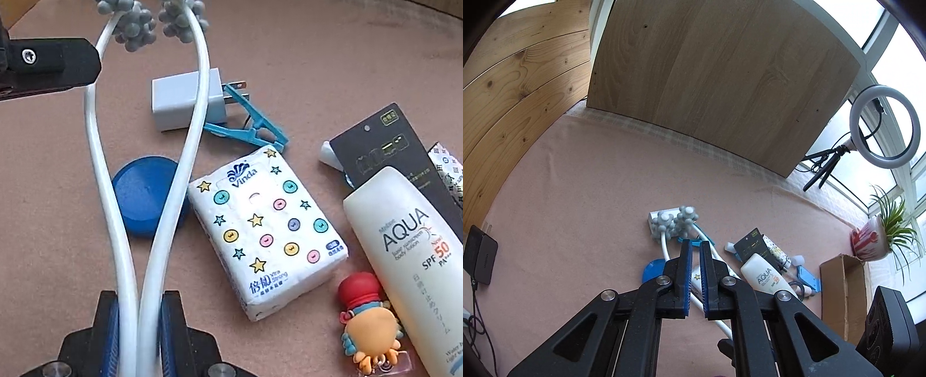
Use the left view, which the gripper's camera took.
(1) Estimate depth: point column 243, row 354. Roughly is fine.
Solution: 16 cm
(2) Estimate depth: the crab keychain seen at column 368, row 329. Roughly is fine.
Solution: 15 cm
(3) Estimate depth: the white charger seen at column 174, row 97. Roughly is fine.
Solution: 23 cm
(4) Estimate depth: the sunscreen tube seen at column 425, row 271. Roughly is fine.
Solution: 15 cm
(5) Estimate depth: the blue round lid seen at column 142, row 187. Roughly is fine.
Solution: 20 cm
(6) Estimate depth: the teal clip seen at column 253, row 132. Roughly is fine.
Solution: 22 cm
